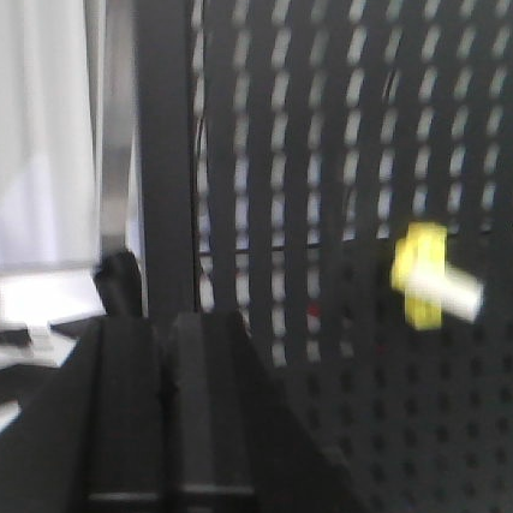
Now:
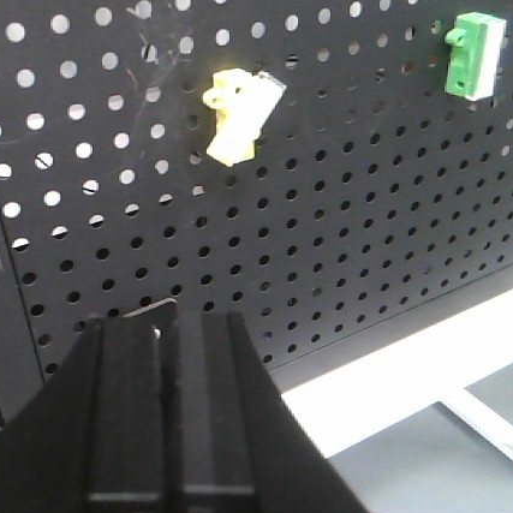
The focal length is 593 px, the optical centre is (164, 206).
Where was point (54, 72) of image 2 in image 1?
[263, 222]
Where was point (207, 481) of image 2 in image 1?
on the gripper
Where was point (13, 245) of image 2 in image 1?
hidden
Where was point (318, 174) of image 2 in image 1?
[507, 352]
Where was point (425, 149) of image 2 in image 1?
out of view
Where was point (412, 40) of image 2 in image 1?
out of view
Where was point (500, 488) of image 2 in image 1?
out of view
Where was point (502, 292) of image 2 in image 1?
out of view
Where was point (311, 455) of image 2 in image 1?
on the gripper
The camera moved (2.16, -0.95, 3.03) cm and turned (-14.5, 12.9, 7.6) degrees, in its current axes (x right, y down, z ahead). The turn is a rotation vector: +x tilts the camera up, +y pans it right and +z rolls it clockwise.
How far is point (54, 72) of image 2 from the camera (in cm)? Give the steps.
Match in image 1: (263, 222)
Lens distortion: small
Corrected for the turn = (263, 222) rotated by (14.5, -12.9, -7.6) degrees = (120, 65)
Parallax in x = 120 - 54 = 66 px
Pixels from centre = 120 - 164 = -44 px
Depth = (focal length * move right - pixels from centre * move ahead) / parallax = (593 * 2.16 - (-44) * 3.03) / 66 = (1280.88 - (-133.32)) / 66 = 1414.2 / 66 = 21.4 cm
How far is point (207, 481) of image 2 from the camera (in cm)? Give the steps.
Match in image 1: it moves with the camera, so can't triangulate
Depth: about 7.3 cm
